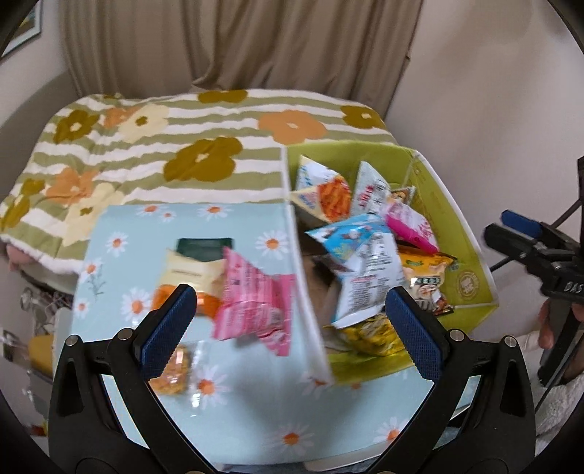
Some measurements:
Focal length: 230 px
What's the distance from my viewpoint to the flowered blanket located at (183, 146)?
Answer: 29.7 inches
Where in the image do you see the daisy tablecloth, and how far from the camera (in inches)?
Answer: (234, 408), 8.2 inches
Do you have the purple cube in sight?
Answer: no
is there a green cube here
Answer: no
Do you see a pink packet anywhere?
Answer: yes
